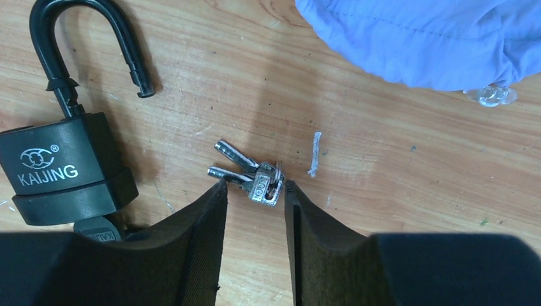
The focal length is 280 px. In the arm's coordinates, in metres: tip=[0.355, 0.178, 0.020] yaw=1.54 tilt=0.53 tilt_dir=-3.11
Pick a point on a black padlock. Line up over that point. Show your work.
Black padlock: at (70, 178)
Spot straight below the gripper: (256, 187)
Offset right in the image ≈ -0.084 m
Offset up in the image ≈ 0.014 m
Image right, in the arm's axes = (cos(yaw), sin(yaw)) = (cos(1.54), sin(1.54)) = (0.031, 1.000)
Image up, in the arm's axes = (-sin(yaw), cos(yaw)) = (-1.000, 0.031)
Move = offset right * image right + offset up * image up = -0.084 * (0.031, 1.000) + 0.014 * (-1.000, 0.031) = (-0.017, -0.084) m
New position = tip + move = (0.355, 0.178) + (-0.017, -0.084) = (0.338, 0.094) m
Length of the move = sqrt((-0.017)^2 + (-0.084)^2) = 0.086 m
Lined up before moving (within 0.02 m)? 0.086 >= 0.02, so no
